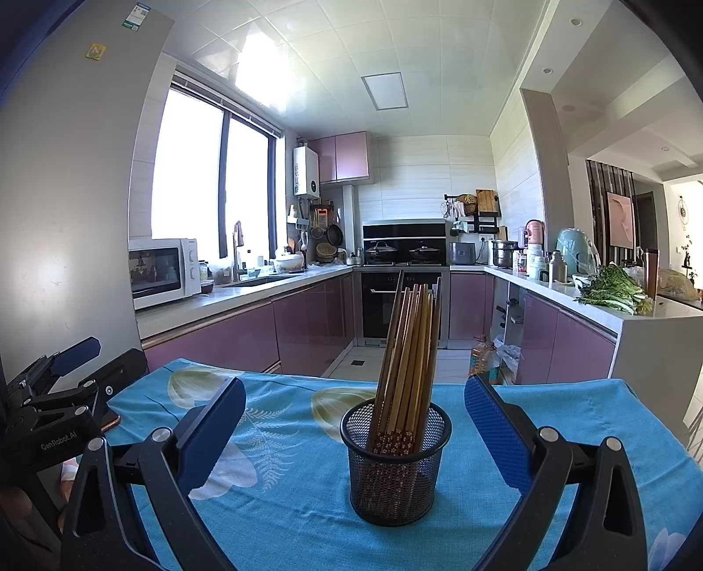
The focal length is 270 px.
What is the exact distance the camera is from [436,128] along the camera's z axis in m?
2.341

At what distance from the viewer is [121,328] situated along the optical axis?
16.96 inches

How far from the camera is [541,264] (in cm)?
121.2

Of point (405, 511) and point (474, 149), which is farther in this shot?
point (474, 149)

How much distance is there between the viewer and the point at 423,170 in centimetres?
266.5

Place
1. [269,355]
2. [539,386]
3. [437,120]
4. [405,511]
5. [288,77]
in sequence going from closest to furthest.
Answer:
1. [405,511]
2. [539,386]
3. [269,355]
4. [288,77]
5. [437,120]

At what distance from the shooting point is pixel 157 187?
1131 mm

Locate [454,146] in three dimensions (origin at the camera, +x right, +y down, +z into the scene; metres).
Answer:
(1.127, -1.762, 2.503)

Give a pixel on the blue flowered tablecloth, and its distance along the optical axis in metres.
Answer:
[285,496], 0.214 metres

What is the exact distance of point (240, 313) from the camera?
101.4 cm

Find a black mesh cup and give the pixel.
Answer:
(396, 461)

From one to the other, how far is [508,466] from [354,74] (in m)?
2.187

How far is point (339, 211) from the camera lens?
296.4 centimetres

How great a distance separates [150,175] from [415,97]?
2048 millimetres

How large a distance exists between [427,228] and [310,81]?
1822 mm

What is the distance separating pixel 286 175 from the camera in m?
2.335

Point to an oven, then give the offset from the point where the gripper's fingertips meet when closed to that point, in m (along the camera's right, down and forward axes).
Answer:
(381, 309), offset (0.255, 0.013, 2.409)

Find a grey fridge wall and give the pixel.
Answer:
(66,197)

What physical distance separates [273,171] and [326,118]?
29.07 inches

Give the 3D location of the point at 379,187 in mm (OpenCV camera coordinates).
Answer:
(287, -1317, 2838)

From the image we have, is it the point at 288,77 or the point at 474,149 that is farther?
the point at 474,149
